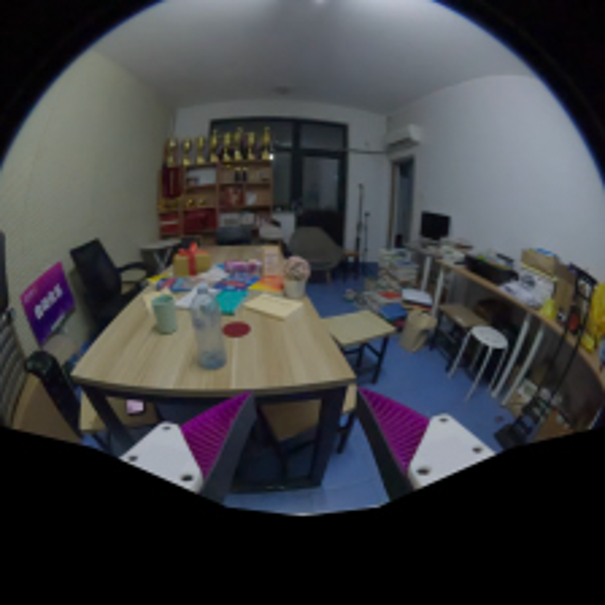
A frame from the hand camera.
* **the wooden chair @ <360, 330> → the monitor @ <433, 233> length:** 203.5 cm
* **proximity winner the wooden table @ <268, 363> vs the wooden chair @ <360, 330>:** the wooden table
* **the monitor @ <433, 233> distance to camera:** 255.2 cm
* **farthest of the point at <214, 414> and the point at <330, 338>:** the point at <330, 338>
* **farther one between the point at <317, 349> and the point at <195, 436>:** the point at <317, 349>
